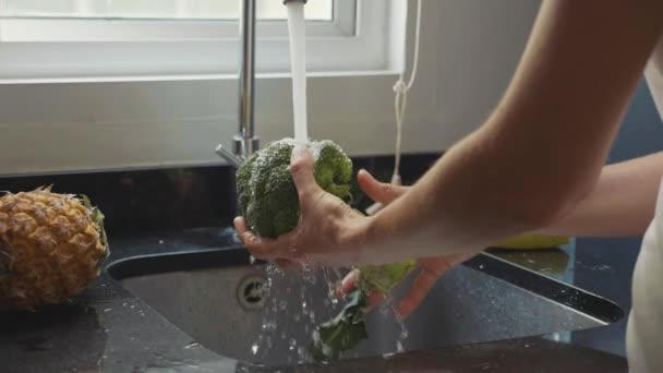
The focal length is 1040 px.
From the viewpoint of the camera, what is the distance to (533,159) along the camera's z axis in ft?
2.45

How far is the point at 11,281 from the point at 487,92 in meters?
1.00

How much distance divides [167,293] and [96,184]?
0.21m

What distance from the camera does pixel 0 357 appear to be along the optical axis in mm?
1101

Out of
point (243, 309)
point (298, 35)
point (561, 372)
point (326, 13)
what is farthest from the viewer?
point (326, 13)

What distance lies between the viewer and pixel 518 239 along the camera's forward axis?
1.65 m

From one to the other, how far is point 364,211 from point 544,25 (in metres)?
0.96

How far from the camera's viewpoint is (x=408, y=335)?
1589mm

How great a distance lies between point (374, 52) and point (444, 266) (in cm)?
75

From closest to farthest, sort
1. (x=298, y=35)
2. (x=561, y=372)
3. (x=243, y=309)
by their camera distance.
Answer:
(x=561, y=372)
(x=298, y=35)
(x=243, y=309)

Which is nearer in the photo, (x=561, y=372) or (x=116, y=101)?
(x=561, y=372)

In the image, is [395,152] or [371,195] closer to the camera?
[371,195]

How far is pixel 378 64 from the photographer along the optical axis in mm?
1883

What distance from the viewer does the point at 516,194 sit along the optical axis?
30.3 inches

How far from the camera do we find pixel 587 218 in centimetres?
120

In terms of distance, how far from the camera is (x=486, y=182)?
771mm

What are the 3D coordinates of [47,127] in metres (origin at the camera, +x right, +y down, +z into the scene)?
(-0.44, -0.09, 1.60)

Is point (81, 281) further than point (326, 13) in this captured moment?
No

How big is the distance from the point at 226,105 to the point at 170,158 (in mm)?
127

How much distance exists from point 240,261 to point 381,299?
15.9 inches

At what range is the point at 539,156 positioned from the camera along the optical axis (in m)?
0.74

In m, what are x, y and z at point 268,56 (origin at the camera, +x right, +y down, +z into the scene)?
(-0.11, -0.22, 1.79)

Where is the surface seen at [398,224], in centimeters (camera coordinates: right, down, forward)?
(6, 3, 86)
